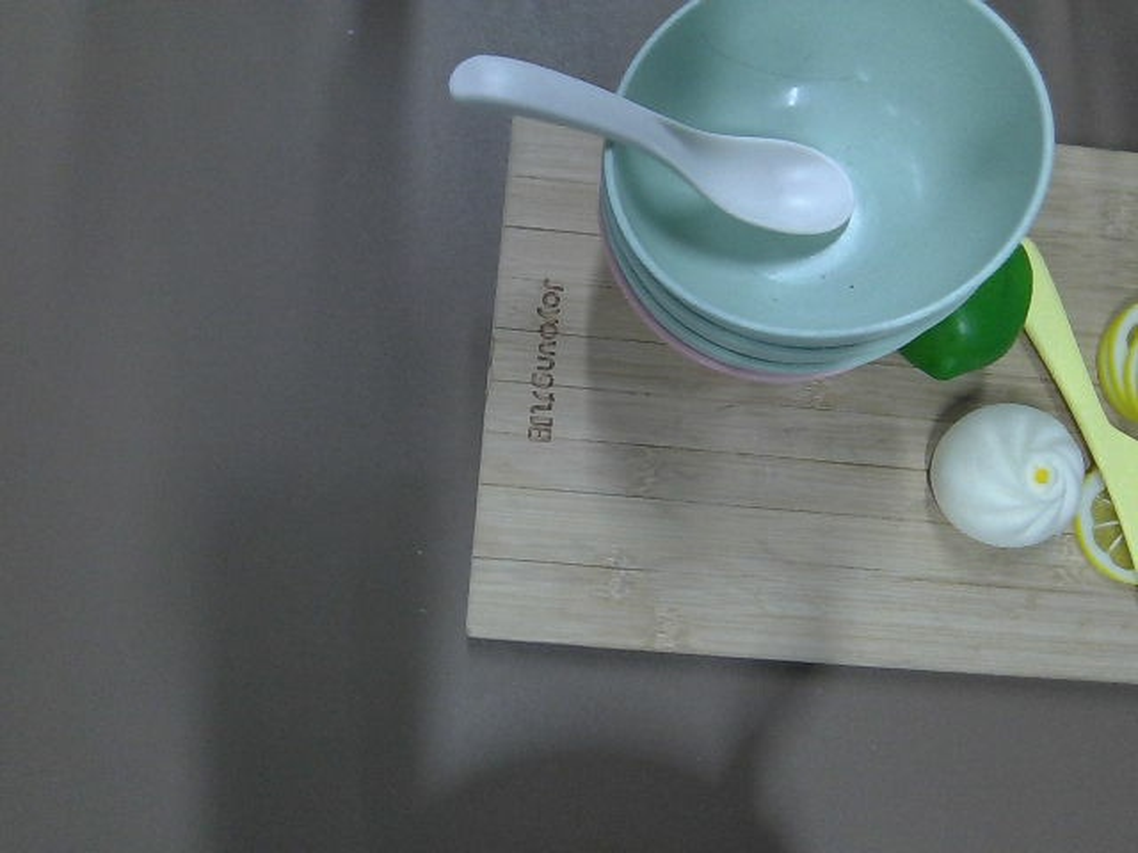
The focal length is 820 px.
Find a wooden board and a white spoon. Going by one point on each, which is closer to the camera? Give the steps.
Wooden board: pixel (701, 510), depth ≈ 35.4 cm
White spoon: pixel (779, 185), depth ≈ 29.9 cm
Depths: 29.9 < 35.4
Answer: white spoon
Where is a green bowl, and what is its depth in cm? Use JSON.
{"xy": [918, 93], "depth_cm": 28.8}
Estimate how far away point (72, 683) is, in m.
0.345
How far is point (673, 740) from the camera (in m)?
0.354
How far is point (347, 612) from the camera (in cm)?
35.2
